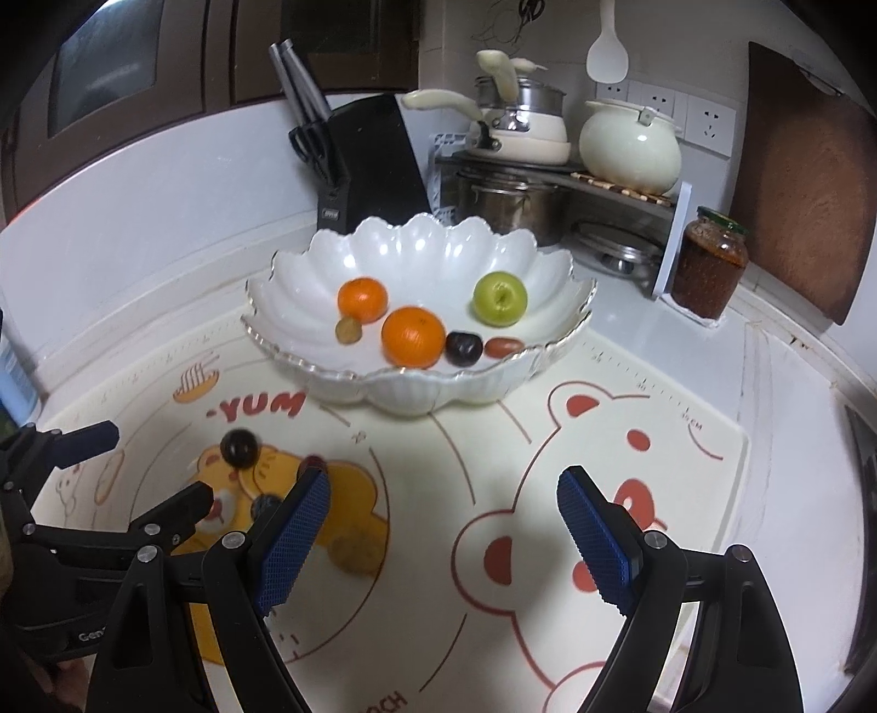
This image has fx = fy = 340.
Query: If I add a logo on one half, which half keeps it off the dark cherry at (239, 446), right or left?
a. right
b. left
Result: a
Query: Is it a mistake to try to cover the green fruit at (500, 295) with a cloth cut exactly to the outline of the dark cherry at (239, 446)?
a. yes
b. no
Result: a
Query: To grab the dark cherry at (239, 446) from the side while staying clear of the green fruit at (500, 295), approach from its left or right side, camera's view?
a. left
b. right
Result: a
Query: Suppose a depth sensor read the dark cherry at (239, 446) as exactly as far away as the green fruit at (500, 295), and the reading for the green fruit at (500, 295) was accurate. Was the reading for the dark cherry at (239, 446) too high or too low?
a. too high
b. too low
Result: a
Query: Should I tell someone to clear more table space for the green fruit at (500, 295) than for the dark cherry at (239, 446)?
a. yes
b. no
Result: a
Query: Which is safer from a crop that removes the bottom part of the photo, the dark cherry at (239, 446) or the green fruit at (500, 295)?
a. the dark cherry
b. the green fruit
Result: b
